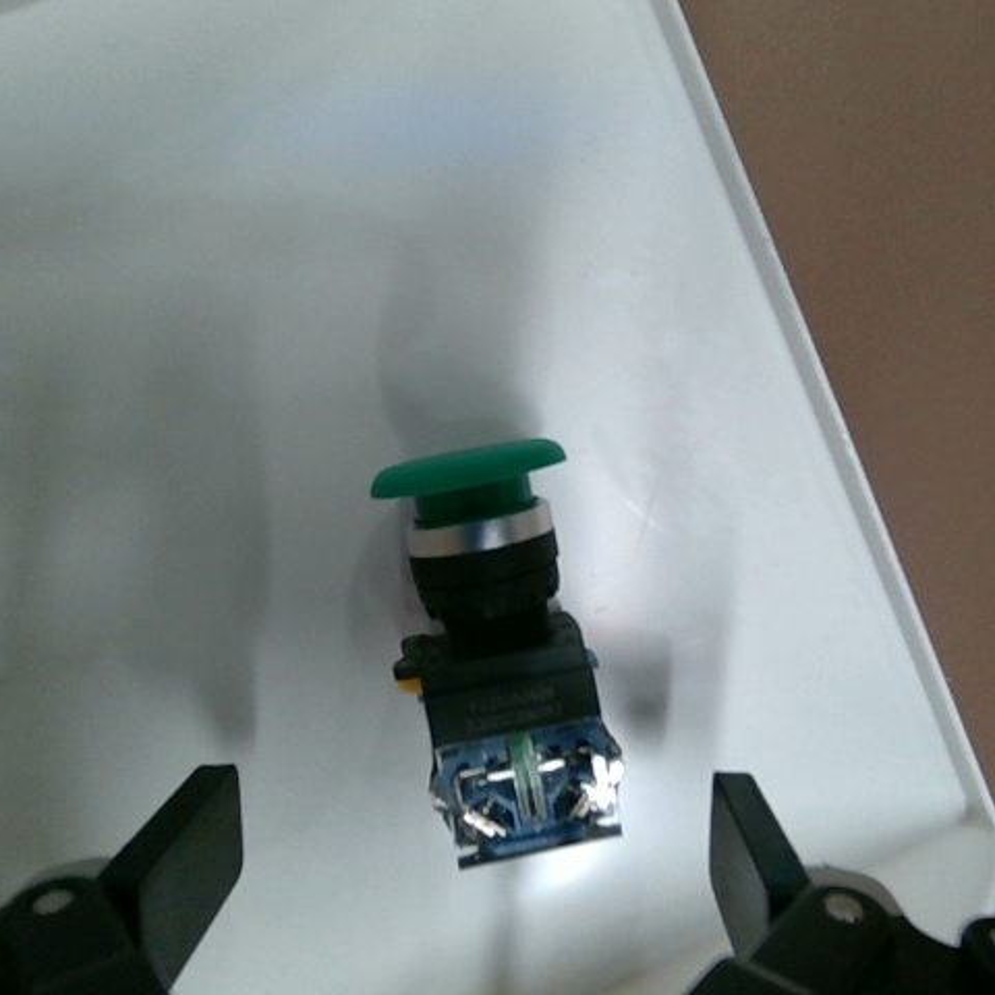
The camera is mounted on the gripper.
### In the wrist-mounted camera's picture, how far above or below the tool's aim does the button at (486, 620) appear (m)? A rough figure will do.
Moving 0.04 m up aligns it.

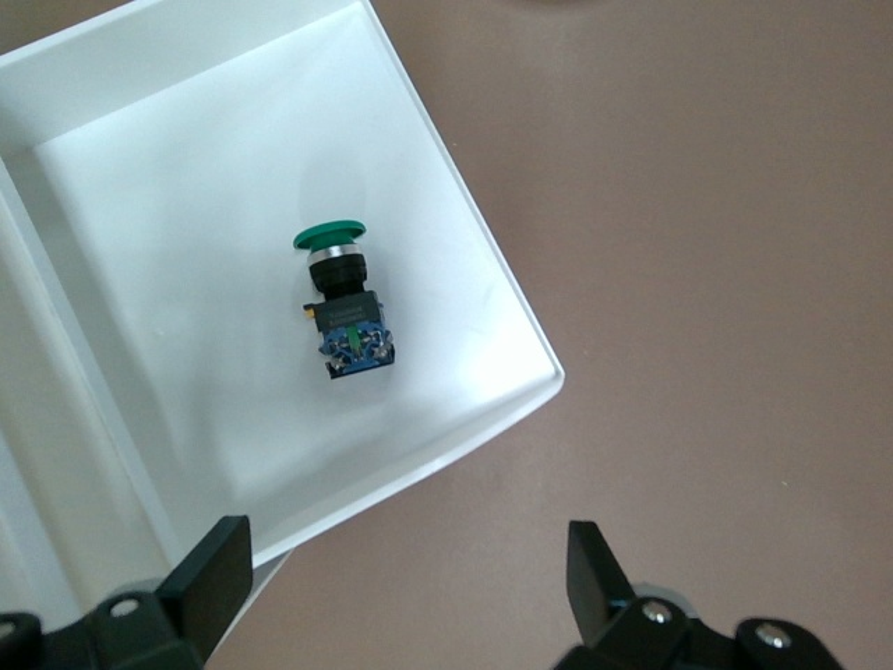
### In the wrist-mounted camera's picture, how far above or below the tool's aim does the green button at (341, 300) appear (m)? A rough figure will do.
Moving 0.06 m up aligns it.

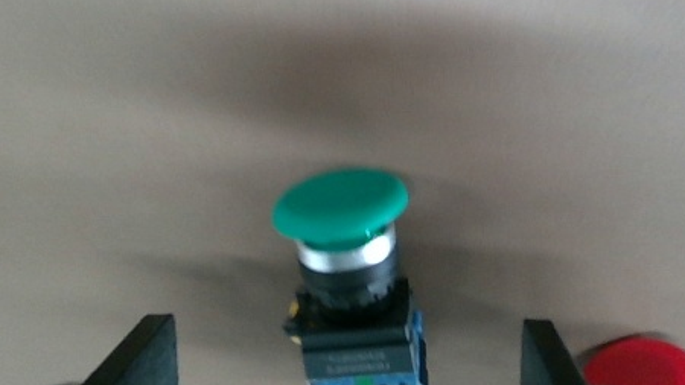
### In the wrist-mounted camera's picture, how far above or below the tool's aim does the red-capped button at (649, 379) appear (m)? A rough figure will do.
Moving 0.02 m down aligns it.

